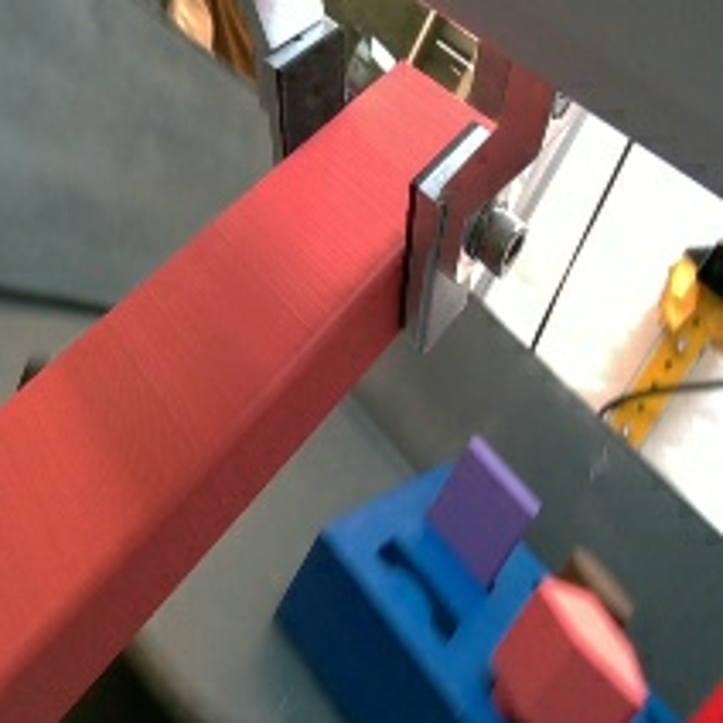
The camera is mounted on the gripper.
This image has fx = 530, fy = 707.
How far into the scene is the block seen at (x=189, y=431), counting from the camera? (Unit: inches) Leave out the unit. 4.0
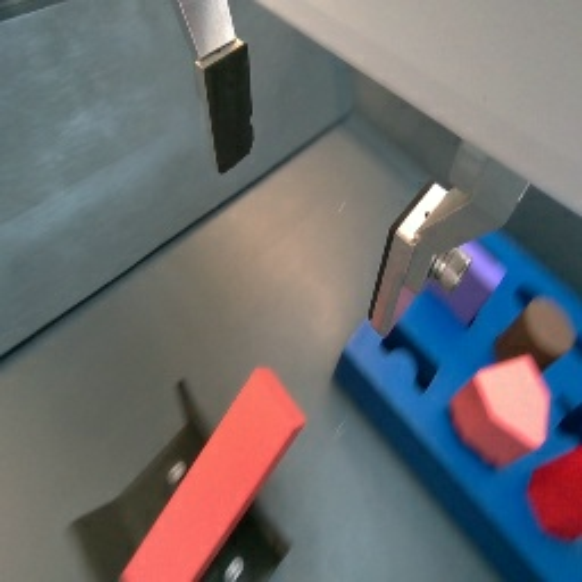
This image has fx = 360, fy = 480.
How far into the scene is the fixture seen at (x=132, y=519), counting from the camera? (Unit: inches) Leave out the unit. 11.2
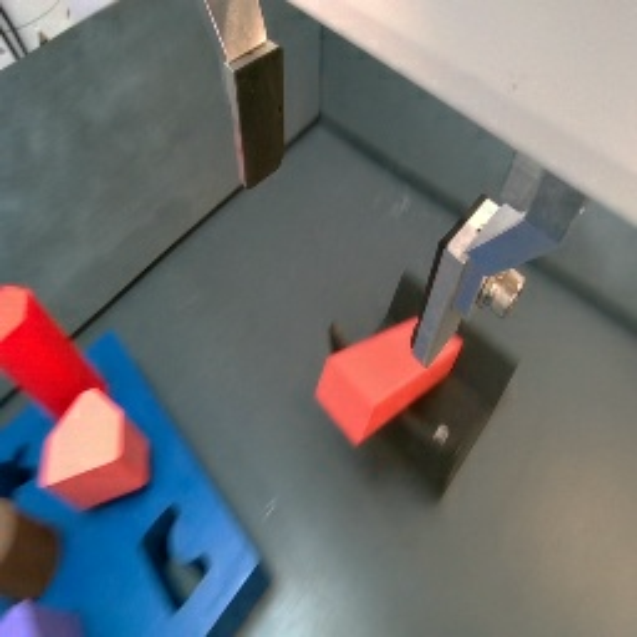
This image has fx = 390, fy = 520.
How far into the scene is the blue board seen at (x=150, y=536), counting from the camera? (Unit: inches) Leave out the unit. 11.4
